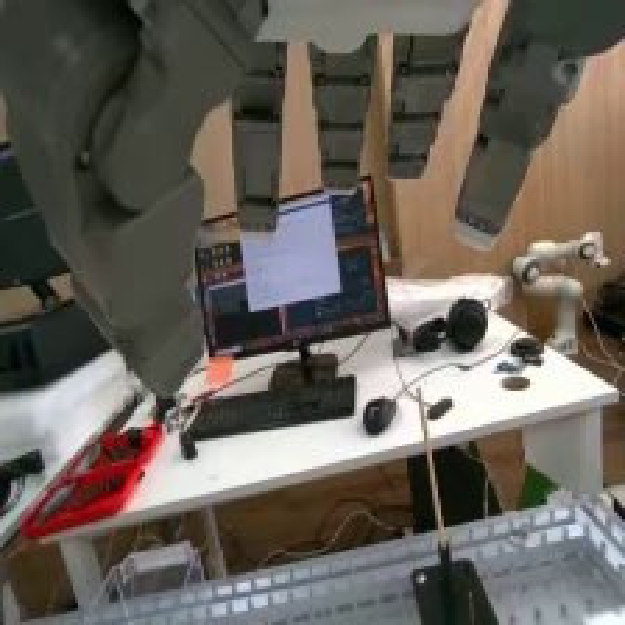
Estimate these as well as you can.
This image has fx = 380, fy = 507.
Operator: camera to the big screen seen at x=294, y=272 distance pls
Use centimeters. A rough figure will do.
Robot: Roughly 108cm from the viewpoint.
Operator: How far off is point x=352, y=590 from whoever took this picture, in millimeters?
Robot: The depth is 430mm.
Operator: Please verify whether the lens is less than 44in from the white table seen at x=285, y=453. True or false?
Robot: True
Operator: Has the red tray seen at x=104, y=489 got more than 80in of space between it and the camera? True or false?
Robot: False
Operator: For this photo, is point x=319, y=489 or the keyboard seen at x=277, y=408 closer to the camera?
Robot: Should be the keyboard seen at x=277, y=408.
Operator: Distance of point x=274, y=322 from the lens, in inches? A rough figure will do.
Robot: Maybe 43in.
